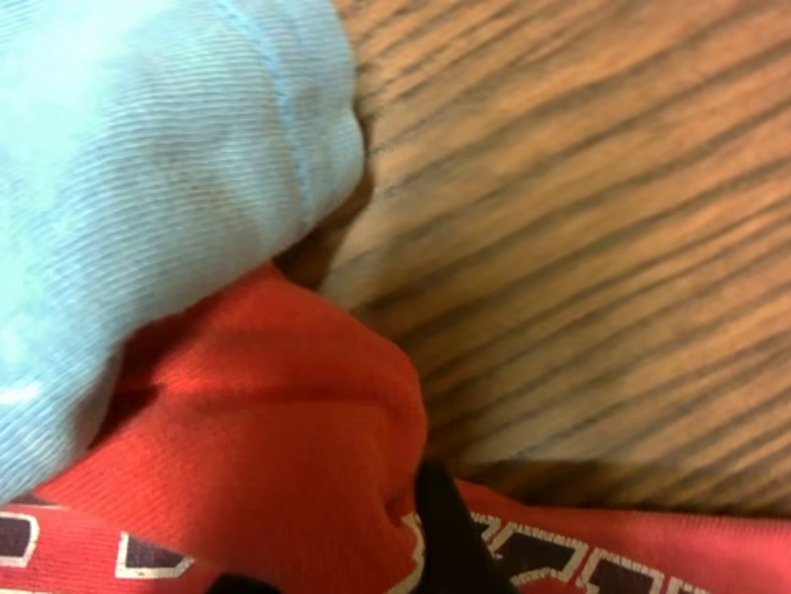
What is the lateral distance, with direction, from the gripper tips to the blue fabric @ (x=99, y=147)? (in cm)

Best guess: 3.5 cm left.

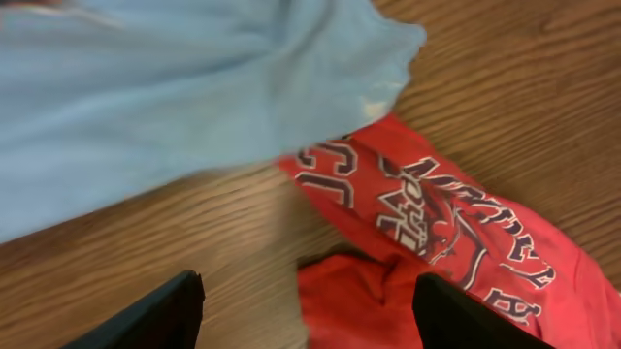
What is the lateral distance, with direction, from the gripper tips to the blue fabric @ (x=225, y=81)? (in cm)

Best guess: 7.0 cm left.

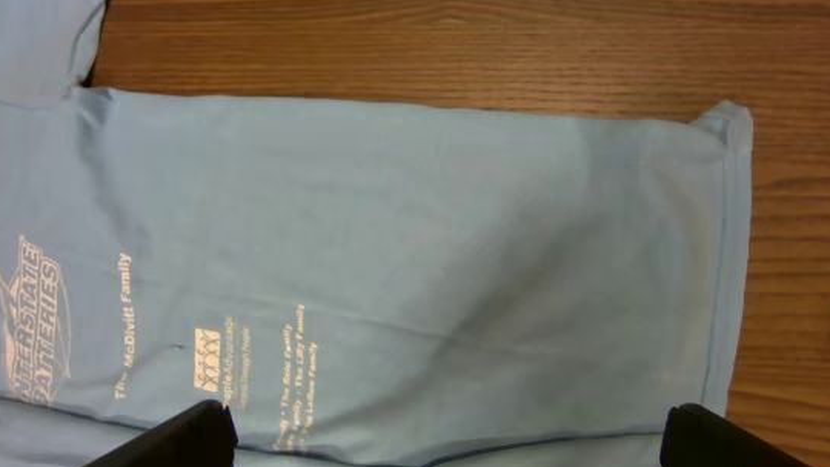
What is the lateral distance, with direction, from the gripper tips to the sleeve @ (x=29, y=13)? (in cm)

Best guess: 28.0 cm left.

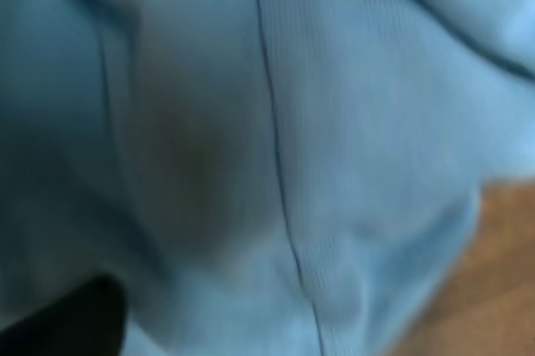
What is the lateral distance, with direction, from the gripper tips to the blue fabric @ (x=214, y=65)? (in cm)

Best guess: 2.3 cm left.

